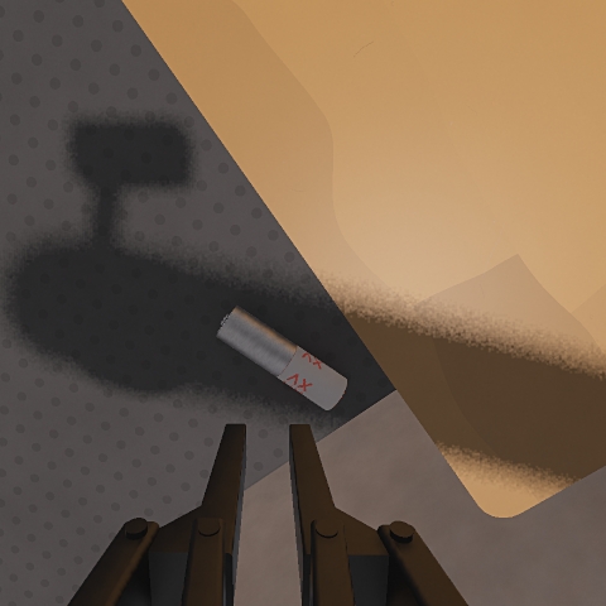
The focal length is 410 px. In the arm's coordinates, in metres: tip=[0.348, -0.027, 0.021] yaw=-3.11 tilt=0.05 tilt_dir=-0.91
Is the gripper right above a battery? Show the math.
Battery: at (282, 357)
Going straight down, the gripper lands at: (272, 368)
Offset right in the picture ≈ 0.005 m
Offset up in the picture ≈ 0.011 m
Picture right, in the arm's axes = (cos(yaw), sin(yaw)) = (cos(-3.11), sin(-3.11)) = (-1.000, -0.032)
Picture up, in the arm's axes = (-sin(yaw), cos(yaw)) = (0.032, -1.000)
Move = offset right × picture right + offset up × picture up = 0.005 × (-1.000, -0.032) + 0.011 × (0.032, -1.000) = (-0.005, -0.011) m
New position = tip + move = (0.348, -0.027) + (-0.005, -0.011) = (0.343, -0.038) m
Distance to move = √((-0.005)² + (-0.011)²) = 0.012 m
Lined up (within 0.02 m)? 0.012 < 0.02, so yes
